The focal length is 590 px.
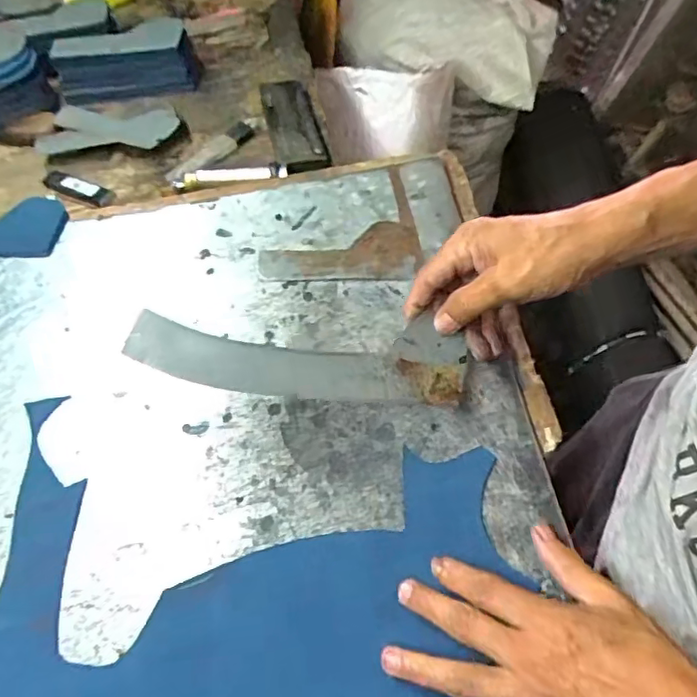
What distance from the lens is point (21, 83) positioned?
2.077 feet

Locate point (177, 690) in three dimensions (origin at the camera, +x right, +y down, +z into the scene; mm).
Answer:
(-103, 205, 354)

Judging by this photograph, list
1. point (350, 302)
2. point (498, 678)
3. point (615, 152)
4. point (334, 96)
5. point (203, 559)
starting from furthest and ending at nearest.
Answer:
1. point (615, 152)
2. point (334, 96)
3. point (350, 302)
4. point (203, 559)
5. point (498, 678)

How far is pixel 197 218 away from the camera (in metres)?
0.561

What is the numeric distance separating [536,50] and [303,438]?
992 millimetres

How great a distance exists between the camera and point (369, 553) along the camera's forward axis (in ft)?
1.298

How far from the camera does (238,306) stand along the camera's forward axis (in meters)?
0.505

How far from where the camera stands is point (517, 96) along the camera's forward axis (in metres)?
1.088

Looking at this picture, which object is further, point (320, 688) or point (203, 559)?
point (203, 559)

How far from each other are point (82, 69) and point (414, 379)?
55.4 cm

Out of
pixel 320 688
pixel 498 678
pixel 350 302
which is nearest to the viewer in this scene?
pixel 498 678

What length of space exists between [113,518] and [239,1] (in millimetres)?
762

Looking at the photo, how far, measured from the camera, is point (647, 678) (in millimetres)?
290

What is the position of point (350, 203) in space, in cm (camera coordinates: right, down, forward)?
(0.2, -13.5, 54.8)

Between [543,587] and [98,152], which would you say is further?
[98,152]

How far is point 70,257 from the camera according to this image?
21.30 inches

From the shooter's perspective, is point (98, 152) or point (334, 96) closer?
point (98, 152)

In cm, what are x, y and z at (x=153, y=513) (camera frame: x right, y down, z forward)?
(-13.7, 11.6, 41.2)

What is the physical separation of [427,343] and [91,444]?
26.2 centimetres

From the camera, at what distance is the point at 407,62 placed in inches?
42.62

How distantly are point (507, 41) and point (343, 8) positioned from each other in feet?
1.168

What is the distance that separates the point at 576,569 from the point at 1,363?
45.4 centimetres

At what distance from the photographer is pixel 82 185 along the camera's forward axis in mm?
612
